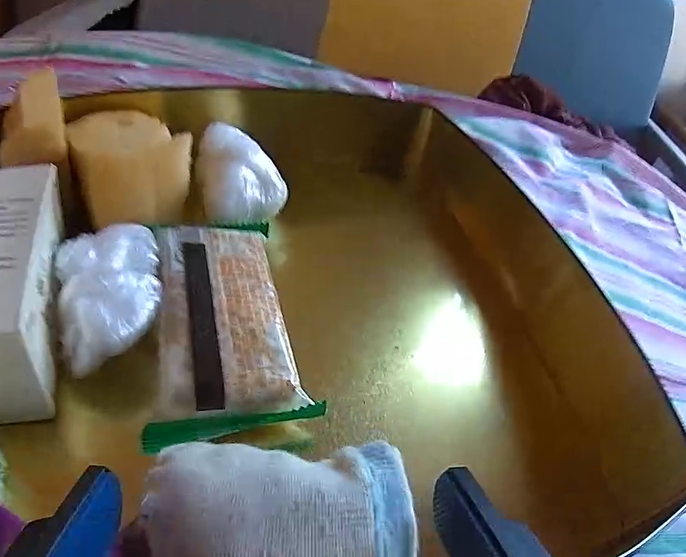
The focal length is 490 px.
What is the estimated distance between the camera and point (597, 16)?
2.669 ft

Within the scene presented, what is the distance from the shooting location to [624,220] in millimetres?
415

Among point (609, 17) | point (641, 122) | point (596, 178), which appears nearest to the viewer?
point (596, 178)

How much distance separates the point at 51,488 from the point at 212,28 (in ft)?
3.03

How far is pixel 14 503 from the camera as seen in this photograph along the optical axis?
4.77 inches

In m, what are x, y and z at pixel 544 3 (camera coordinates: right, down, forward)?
(0.420, -0.560, 0.807)

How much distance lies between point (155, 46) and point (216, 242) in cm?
32.0

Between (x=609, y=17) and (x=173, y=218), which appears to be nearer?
(x=173, y=218)

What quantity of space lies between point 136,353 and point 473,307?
167 mm

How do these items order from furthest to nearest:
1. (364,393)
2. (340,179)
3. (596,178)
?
1. (596,178)
2. (340,179)
3. (364,393)

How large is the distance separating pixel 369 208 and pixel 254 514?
212 millimetres

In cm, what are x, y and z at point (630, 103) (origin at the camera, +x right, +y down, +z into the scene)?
(65.3, -40.5, 90.3)

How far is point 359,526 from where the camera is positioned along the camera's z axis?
0.11 meters

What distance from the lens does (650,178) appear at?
0.51 m

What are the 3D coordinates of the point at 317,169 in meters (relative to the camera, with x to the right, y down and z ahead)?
(-0.015, -0.070, 0.305)

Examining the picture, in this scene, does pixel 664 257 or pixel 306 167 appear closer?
pixel 306 167

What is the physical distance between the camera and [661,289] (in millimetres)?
349

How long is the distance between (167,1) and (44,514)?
965 millimetres

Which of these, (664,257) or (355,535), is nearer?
(355,535)

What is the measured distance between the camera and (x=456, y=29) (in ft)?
2.77

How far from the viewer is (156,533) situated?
10.1 centimetres

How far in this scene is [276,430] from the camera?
0.556ft

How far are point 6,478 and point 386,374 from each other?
15.6 cm
